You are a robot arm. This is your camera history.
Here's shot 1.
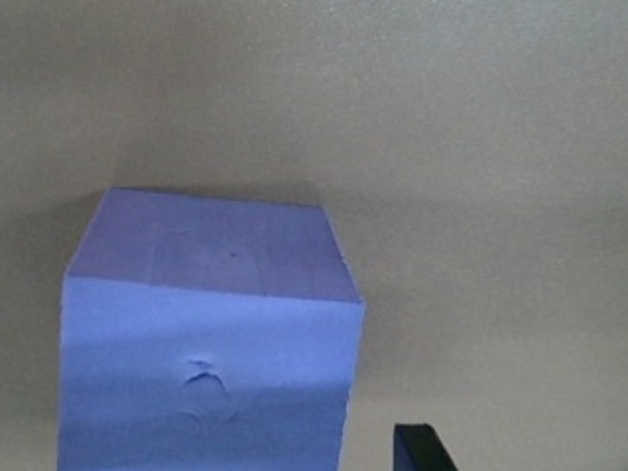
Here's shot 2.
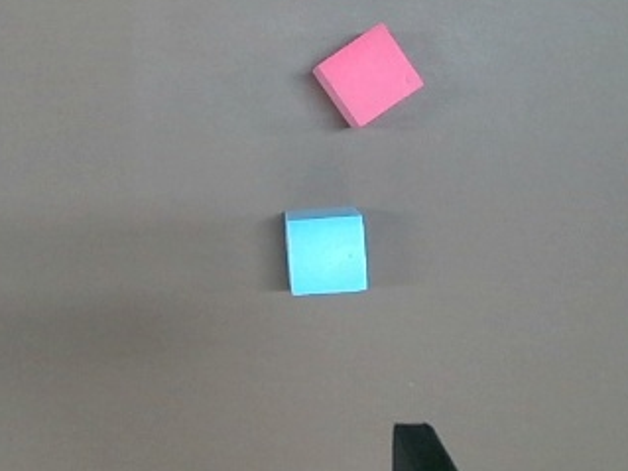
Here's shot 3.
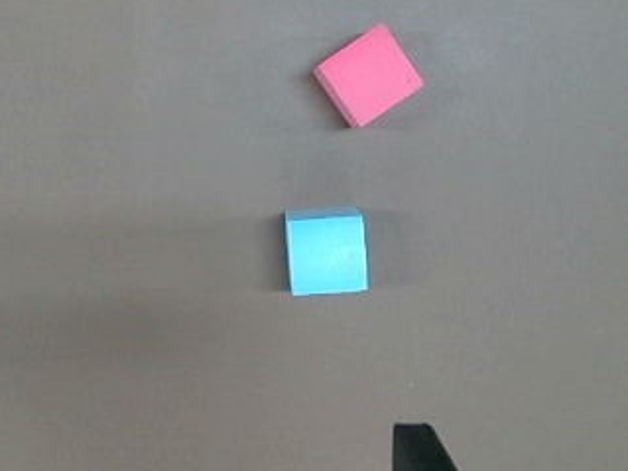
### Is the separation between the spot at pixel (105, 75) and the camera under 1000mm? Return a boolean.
true

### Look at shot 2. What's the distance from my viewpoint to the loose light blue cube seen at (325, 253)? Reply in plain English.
The loose light blue cube seen at (325, 253) is at a depth of 607mm.

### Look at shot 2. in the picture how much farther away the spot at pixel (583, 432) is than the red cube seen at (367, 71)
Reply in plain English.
Seen from the camera, the spot at pixel (583, 432) lies further off than the red cube seen at (367, 71) by about 117mm.

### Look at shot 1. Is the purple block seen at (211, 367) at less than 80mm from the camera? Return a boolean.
false

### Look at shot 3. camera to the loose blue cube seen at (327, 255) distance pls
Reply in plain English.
The estimated depth of the loose blue cube seen at (327, 255) from the camera is 607mm.

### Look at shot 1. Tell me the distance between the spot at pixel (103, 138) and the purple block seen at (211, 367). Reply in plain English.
In the real scene, the spot at pixel (103, 138) and the purple block seen at (211, 367) are separated by 72mm, point to point.

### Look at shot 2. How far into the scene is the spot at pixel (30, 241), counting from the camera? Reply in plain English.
Measured from the camera, the spot at pixel (30, 241) is 645mm away.

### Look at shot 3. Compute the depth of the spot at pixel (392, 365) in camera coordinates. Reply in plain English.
The z-distance from the camera to the spot at pixel (392, 365) is 684mm.

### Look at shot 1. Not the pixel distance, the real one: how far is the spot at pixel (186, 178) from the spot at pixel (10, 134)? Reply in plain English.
The straight-line distance between the spot at pixel (186, 178) and the spot at pixel (10, 134) is 47mm.

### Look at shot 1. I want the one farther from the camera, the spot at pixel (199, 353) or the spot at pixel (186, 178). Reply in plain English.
Seen from the camera, of the spot at pixel (199, 353) and the spot at pixel (186, 178) the further one is the spot at pixel (186, 178).

